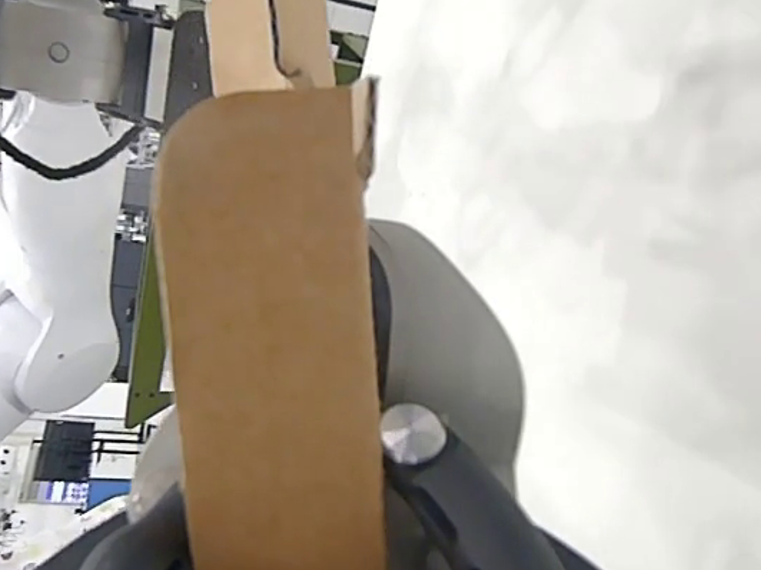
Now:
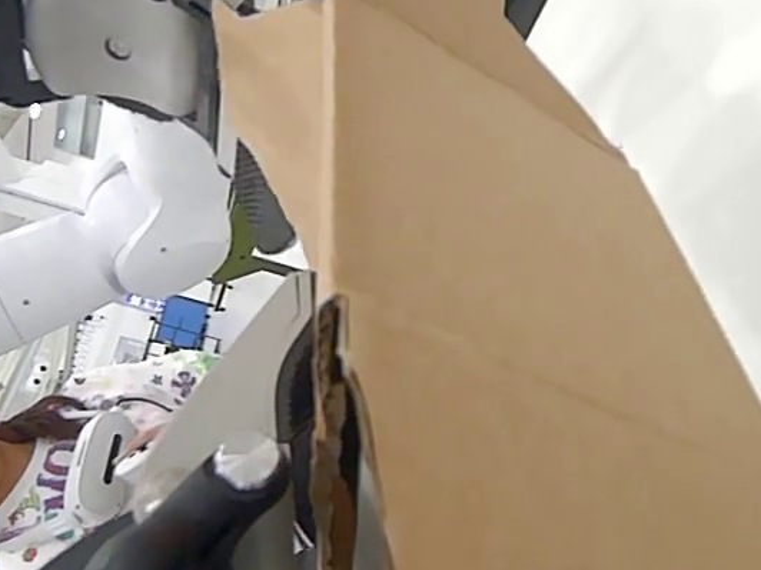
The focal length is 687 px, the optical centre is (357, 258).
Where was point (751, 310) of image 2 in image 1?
[532, 271]
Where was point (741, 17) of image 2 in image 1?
[480, 70]
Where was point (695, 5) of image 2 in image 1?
[452, 70]
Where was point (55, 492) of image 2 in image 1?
out of view
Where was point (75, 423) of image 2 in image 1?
out of view
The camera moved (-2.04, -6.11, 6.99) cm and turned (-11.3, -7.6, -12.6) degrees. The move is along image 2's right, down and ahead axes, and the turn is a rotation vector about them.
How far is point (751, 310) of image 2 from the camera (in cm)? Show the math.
In image 1: (532, 271)
Lens distortion: too large to triangulate
Estimated depth ~ 28.5 cm
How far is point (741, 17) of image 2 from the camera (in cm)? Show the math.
In image 1: (480, 70)
Lens distortion: too large to triangulate
Estimated depth ~ 33.1 cm
